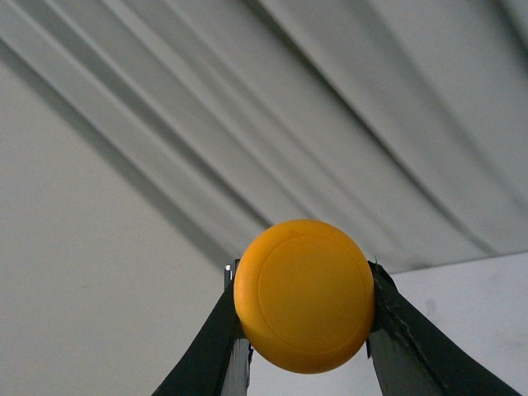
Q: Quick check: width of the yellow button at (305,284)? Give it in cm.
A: Around 3.5 cm
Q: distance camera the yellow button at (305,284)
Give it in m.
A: Around 0.081 m
